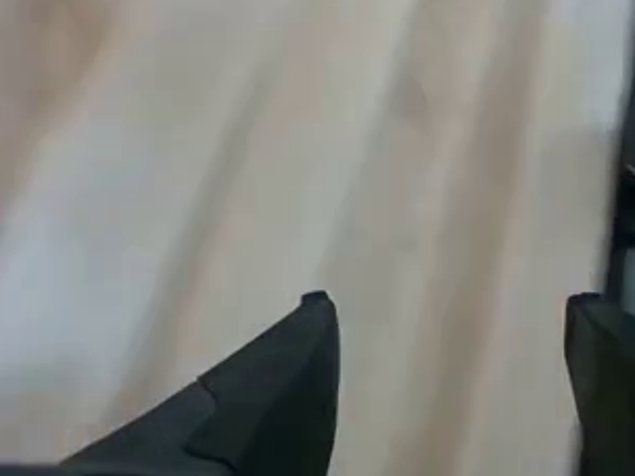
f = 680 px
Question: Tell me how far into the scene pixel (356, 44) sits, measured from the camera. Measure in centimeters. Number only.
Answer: 25.5

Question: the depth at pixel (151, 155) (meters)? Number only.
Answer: 0.206

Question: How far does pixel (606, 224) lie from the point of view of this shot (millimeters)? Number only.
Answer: 320

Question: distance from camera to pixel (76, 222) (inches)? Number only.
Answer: 7.6

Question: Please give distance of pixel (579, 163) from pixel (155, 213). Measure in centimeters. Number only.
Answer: 21.0

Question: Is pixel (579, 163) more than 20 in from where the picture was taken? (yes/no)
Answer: No.

